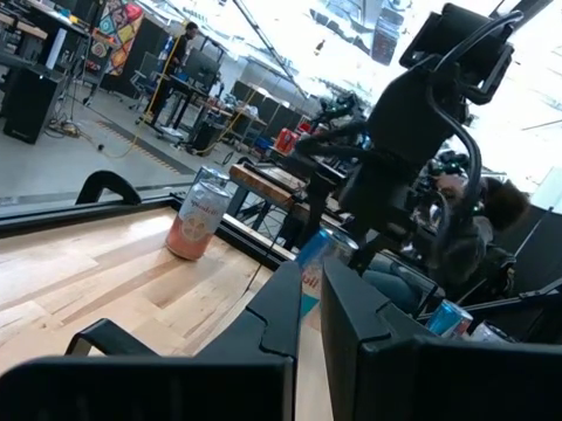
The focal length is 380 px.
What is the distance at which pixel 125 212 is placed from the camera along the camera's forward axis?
2.102 feet

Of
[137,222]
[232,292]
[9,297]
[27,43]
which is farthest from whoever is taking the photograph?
[27,43]

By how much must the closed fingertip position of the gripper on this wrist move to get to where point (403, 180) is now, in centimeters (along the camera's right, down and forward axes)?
(11.2, -4.9, 26.2)

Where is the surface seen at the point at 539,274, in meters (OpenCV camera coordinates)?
(2.363, 0.586, 3.535)

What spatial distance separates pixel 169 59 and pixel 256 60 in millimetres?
1233

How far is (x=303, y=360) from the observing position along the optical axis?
17.27 inches

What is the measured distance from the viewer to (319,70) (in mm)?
5339

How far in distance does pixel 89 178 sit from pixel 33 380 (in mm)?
687

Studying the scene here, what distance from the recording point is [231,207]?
2139 mm

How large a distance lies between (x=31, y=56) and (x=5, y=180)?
5.493 ft

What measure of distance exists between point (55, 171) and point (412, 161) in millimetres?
3215

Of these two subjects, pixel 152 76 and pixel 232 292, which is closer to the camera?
pixel 232 292

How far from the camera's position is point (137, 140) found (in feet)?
16.765

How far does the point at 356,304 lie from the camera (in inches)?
3.01

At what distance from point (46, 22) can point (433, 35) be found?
4.161 m

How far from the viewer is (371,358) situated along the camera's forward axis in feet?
0.194

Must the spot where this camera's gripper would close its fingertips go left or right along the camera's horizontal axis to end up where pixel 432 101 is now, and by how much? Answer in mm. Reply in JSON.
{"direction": "right", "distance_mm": 114}

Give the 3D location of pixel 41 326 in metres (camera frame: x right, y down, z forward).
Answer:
(-0.215, 0.105, 0.328)

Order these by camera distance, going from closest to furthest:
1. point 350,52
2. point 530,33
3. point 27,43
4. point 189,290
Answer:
point 189,290 < point 27,43 < point 530,33 < point 350,52

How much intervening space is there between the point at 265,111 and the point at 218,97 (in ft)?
2.348

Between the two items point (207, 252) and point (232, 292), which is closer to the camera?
point (232, 292)

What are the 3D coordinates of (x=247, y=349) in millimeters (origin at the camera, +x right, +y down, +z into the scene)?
(-5, 22, 60)

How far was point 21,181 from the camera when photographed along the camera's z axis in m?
2.468

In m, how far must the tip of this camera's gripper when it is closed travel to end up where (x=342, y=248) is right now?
0.308

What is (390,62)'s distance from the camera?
515.1 cm

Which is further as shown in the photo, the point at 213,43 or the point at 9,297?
the point at 213,43

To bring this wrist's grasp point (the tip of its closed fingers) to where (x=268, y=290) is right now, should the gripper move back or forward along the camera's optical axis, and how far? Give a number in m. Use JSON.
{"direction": "back", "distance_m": 0.026}
